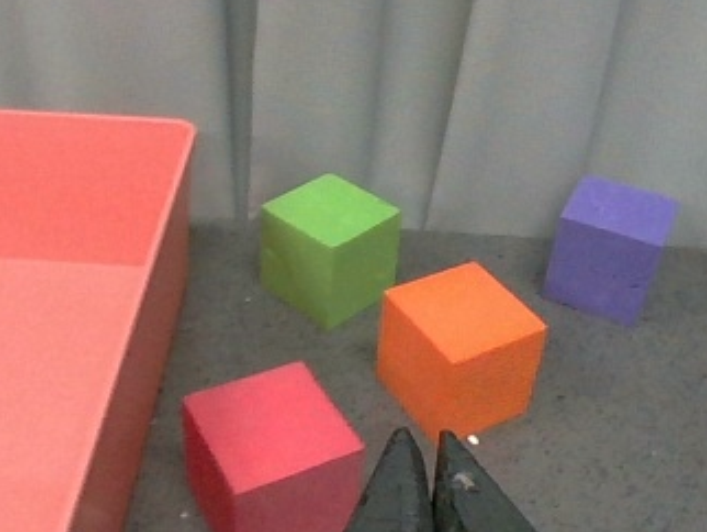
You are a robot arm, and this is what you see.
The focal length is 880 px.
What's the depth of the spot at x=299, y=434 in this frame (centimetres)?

37.8

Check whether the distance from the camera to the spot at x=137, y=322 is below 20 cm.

No.

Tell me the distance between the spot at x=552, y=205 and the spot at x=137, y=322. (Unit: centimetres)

33.2

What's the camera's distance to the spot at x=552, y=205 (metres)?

0.610

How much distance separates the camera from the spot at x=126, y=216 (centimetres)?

54.2

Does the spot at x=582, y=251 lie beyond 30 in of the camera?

No.

